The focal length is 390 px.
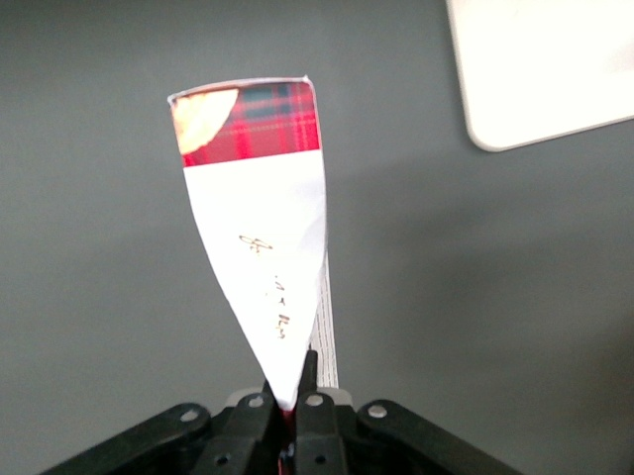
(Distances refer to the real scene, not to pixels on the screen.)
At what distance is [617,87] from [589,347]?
1.046ft

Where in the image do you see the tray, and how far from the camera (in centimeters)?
(540, 68), 41.9 centimeters

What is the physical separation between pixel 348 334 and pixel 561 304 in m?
0.274

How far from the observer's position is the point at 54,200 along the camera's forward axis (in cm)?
47.3

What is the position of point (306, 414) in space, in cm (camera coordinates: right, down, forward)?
(-0.4, 4.9, 10.9)

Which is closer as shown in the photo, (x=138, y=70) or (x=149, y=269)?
(x=138, y=70)

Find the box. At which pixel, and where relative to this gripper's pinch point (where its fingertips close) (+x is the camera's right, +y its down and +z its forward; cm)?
(264,247), offset (-0.4, -5.1, -5.0)

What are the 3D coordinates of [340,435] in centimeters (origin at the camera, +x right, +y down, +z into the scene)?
(0.5, 4.8, 9.4)

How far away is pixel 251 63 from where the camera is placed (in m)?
0.428

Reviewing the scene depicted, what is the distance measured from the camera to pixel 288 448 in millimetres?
126

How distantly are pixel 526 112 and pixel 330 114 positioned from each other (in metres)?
0.221

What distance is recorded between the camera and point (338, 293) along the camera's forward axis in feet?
1.610

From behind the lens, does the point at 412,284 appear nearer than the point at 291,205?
No

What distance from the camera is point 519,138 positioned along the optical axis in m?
0.436

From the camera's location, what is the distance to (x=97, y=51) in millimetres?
430

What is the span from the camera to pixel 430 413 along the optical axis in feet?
1.737

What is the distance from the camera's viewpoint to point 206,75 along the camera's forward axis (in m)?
0.433

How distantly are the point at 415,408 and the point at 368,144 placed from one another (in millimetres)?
360

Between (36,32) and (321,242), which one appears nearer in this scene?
(321,242)
